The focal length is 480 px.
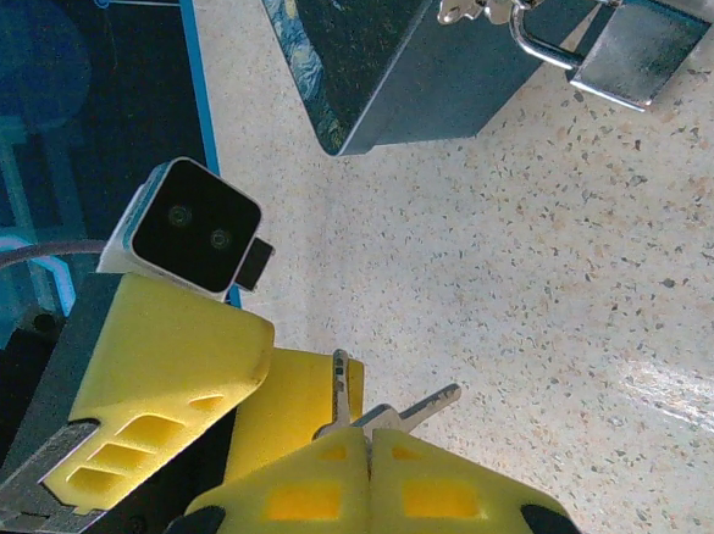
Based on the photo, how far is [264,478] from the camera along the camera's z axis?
0.230ft

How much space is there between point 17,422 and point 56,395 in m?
0.047

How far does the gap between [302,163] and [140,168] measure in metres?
0.384

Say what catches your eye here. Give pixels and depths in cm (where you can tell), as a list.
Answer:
- padlock (637, 46): 13.6 cm
- tin (387, 78): 15.6 cm
- key (414, 404)

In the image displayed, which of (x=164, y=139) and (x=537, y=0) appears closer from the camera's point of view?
(x=537, y=0)

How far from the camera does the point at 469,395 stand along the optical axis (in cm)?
26.6

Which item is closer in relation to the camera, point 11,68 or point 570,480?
point 570,480

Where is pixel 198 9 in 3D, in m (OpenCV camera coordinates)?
(-0.188, -0.305, 0.569)

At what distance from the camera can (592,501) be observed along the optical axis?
20.5 cm

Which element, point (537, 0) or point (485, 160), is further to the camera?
point (485, 160)

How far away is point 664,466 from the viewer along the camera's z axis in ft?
0.567

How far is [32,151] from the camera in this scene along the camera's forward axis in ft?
2.002

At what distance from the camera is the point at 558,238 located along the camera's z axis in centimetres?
19.5

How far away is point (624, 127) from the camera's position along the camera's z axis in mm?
163

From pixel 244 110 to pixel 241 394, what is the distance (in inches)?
17.79

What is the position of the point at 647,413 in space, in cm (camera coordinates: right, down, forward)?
(10.9, 5.5, 17.5)

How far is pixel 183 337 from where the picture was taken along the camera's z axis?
3.88 inches

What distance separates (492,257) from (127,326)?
0.174 metres
